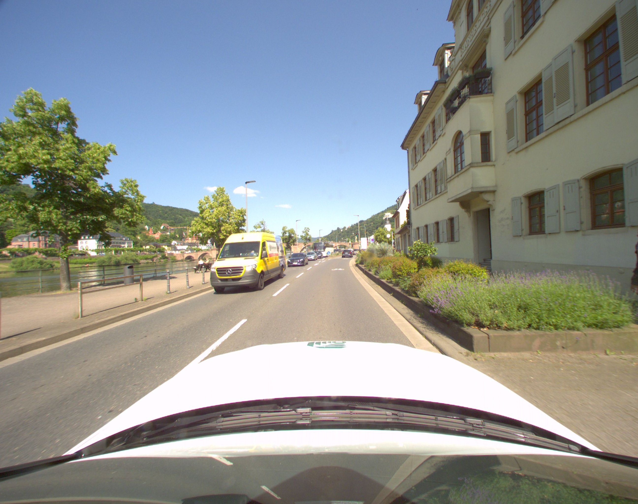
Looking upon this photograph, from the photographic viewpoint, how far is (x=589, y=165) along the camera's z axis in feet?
21.0

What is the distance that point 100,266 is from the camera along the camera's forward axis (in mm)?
13137

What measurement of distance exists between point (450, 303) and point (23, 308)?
12322 mm

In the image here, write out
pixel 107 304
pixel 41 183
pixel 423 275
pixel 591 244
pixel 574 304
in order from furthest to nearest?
1. pixel 41 183
2. pixel 107 304
3. pixel 591 244
4. pixel 423 275
5. pixel 574 304

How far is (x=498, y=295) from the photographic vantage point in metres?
3.59

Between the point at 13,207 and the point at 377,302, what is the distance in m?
15.0

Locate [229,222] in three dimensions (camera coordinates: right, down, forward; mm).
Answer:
(-9270, -2739, 23420)

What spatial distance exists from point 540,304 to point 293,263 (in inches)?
896

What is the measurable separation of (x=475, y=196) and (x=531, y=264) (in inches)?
169

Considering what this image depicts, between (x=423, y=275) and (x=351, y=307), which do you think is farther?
(x=351, y=307)

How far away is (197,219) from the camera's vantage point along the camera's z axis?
22.7 metres

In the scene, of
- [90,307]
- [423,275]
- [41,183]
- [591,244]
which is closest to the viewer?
[423,275]

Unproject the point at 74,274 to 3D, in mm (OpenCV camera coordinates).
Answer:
(-12419, 1171, 11915)

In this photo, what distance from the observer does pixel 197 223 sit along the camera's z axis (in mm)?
22951

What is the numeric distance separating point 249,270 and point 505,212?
10.7 metres

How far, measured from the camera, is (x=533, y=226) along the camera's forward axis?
8782mm

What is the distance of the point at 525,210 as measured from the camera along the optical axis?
8.79m

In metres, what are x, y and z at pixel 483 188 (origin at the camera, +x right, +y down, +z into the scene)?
(6.91, -2.66, 10.34)

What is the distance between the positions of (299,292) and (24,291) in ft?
38.4

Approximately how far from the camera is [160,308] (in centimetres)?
760

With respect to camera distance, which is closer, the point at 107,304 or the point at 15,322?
the point at 15,322

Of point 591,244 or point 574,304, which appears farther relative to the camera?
point 591,244

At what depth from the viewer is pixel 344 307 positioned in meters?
6.39
